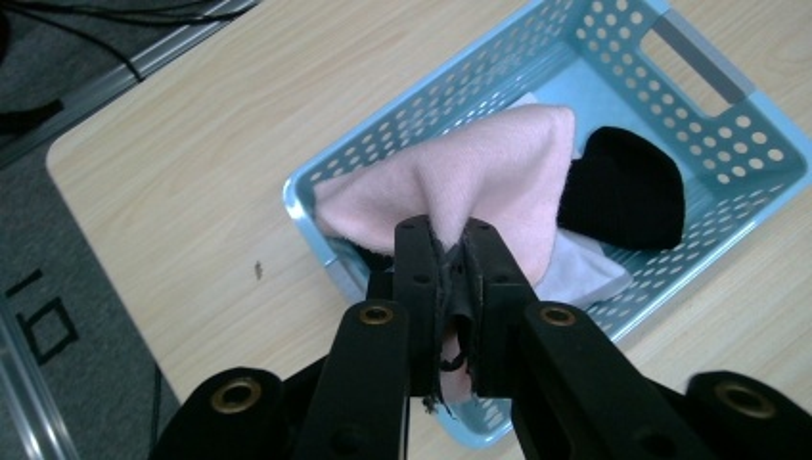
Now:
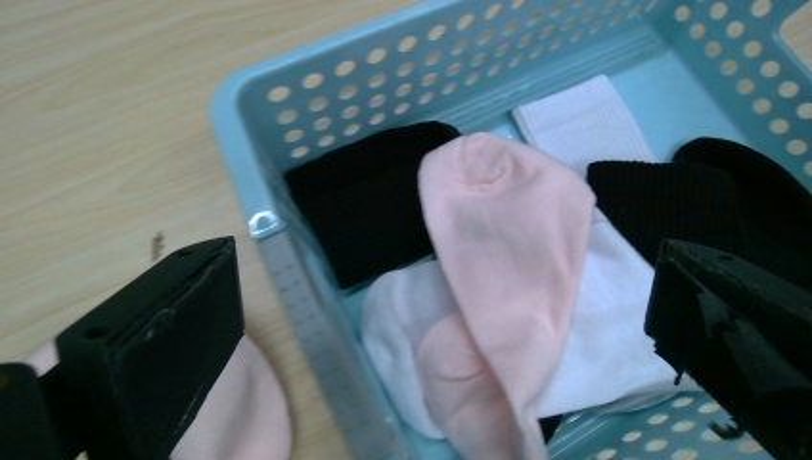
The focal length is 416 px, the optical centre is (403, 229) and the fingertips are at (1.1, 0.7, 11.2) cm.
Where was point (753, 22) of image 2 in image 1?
[623, 41]
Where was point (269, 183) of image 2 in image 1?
[324, 235]
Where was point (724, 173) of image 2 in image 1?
[609, 159]
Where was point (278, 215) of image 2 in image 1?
[333, 251]
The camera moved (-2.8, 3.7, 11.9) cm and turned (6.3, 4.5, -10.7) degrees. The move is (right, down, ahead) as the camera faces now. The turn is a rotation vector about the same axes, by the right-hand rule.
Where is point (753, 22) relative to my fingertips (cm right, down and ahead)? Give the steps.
Match in image 1: (623, 41)
Lens distortion: small
With the camera's turn undone = (623, 41) rotated by (-6.3, -4.5, 10.7) degrees = (600, 137)
Parallax in x = 600 − 753 = -153 px
Pixels from centre = 600 − 403 = 197 px
Depth = (focal length × move right − pixels from centre × move ahead) / parallax = (416 × (-2.8) − 197 × 11.9) / (-153) = (-1164.8 − 2344.3) / (-153) = -3509.1 / (-153) = 22.9 cm
Right of the camera ≈ 19.4 cm
Down from the camera ≈ -11.5 cm
Offset = (right, down, depth) − fingertips = (19.4, -11.5, 22.9) − (1.1, 0.7, 11.2) = (18.3, -12.2, 11.7) cm
Between the fingers? no
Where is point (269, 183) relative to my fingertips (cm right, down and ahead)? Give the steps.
Match in image 1: (324, 235)
Lens distortion: small
With the camera's turn undone = (324, 235) rotated by (-6.3, -4.5, 10.7) degrees = (285, 263)
Parallax in y = 263 − 183 = 80 px
Pixels from centre = 263 − 229 = 34 px
Depth = (focal length × move down − pixels from centre × move ahead) / parallax = (416 × 3.7 − 34 × 11.9) / 80 = (1539.2 − 404.6) / 80 = 1134.6 / 80 = 14.2 cm
Right of the camera = (x − centre x) × depth / focal length = (269 − 403) × 14.2 / 416 = -4.6 cm
Down from the camera = (y − centre y) × depth / focal length = (183 − 229) × 14.2 / 416 = -1.6 cm
Offset = (right, down, depth) − fingertips = (-4.6, -1.6, 14.2) − (1.1, 0.7, 11.2) = (-5.7, -2.3, 3.0) cm
Between the fingers? no
